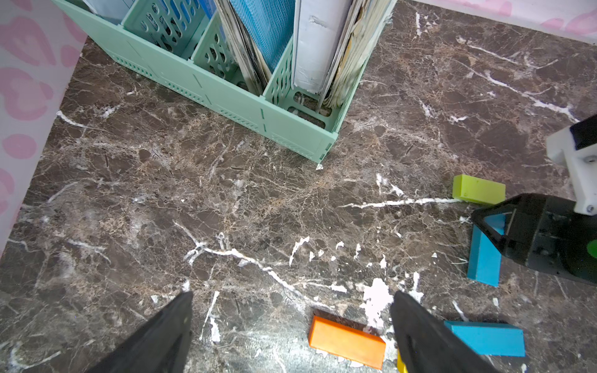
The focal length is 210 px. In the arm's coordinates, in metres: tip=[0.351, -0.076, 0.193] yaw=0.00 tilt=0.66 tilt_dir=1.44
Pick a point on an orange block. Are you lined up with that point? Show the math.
Orange block: at (334, 338)
Going straight down, the gripper lands at: (278, 255)
Error right in the picture ≈ 0.067 m
Error up in the picture ≈ -0.089 m
Picture right, in the arm's axes = (cos(yaw), sin(yaw)) = (cos(0.00), sin(0.00)) = (1.000, 0.000)
Picture up, in the arm's axes = (-sin(yaw), cos(yaw)) = (0.000, 1.000)
Move = error right · picture right + error up · picture up = 0.067 · (1.000, 0.000) + (-0.089) · (0.000, 1.000) = (0.067, -0.089) m
New position = tip + move = (0.351, -0.076) + (0.067, -0.089) = (0.418, -0.165) m
Distance to move = √(0.067² + (-0.089)²) = 0.111 m
Lined up (within 0.02 m)? 0.111 ≥ 0.02, so no
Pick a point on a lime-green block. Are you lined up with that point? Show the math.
Lime-green block: at (473, 189)
Going straight down, the gripper lands at: (278, 255)
Error right in the picture ≈ 0.259 m
Error up in the picture ≈ 0.078 m
Picture right, in the arm's axes = (cos(yaw), sin(yaw)) = (cos(0.00), sin(0.00)) = (1.000, 0.000)
Picture up, in the arm's axes = (-sin(yaw), cos(yaw)) = (0.000, 1.000)
Move = error right · picture right + error up · picture up = 0.259 · (1.000, 0.000) + 0.078 · (0.000, 1.000) = (0.259, 0.078) m
New position = tip + move = (0.351, -0.076) + (0.259, 0.078) = (0.610, 0.002) m
Distance to move = √(0.259² + 0.078²) = 0.270 m
Lined up (within 0.02 m)? 0.270 ≥ 0.02, so no
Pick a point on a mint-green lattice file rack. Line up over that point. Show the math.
Mint-green lattice file rack: at (166, 42)
Going straight down, the gripper lands at: (278, 255)
Error right in the picture ≈ -0.148 m
Error up in the picture ≈ 0.257 m
Picture right, in the arm's axes = (cos(yaw), sin(yaw)) = (cos(0.00), sin(0.00)) = (1.000, 0.000)
Picture up, in the arm's axes = (-sin(yaw), cos(yaw)) = (0.000, 1.000)
Move = error right · picture right + error up · picture up = -0.148 · (1.000, 0.000) + 0.257 · (0.000, 1.000) = (-0.148, 0.257) m
New position = tip + move = (0.351, -0.076) + (-0.148, 0.257) = (0.203, 0.181) m
Distance to move = √((-0.148)² + 0.257²) = 0.297 m
Lined up before moving (within 0.02 m)? 0.297 ≥ 0.02, so no
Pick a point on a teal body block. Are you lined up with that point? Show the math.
Teal body block: at (498, 339)
Going straight down, the gripper lands at: (278, 255)
Error right in the picture ≈ 0.266 m
Error up in the picture ≈ -0.094 m
Picture right, in the arm's axes = (cos(yaw), sin(yaw)) = (cos(0.00), sin(0.00)) = (1.000, 0.000)
Picture up, in the arm's axes = (-sin(yaw), cos(yaw)) = (0.000, 1.000)
Move = error right · picture right + error up · picture up = 0.266 · (1.000, 0.000) + (-0.094) · (0.000, 1.000) = (0.266, -0.094) m
New position = tip + move = (0.351, -0.076) + (0.266, -0.094) = (0.617, -0.170) m
Distance to move = √(0.266² + (-0.094)²) = 0.282 m
Lined up (within 0.02 m)? 0.282 ≥ 0.02, so no
